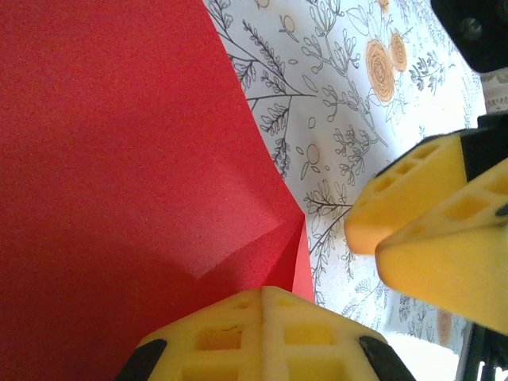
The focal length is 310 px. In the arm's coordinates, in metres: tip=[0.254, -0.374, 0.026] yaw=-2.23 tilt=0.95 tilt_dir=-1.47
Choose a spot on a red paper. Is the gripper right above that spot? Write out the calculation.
Red paper: pixel (148, 208)
Spot straight below the gripper: (242, 300)
Error right in the picture: about -0.033 m
Error up in the picture: about 0.028 m
Picture right, in the arm's axes = (cos(yaw), sin(yaw)) = (cos(-2.23), sin(-2.23)) = (-0.612, -0.790)
Picture up, in the arm's axes = (-sin(yaw), cos(yaw)) = (0.790, -0.612)
Move = error right * picture right + error up * picture up = -0.033 * (-0.612, -0.790) + 0.028 * (0.790, -0.612) = (0.042, 0.009) m
Target = tip + move = (0.254, -0.374) + (0.042, 0.009) = (0.296, -0.365) m
Length of the move = sqrt(0.042^2 + 0.009^2) = 0.043 m
Lined up (within 0.02 m)? 0.043 >= 0.02, so no
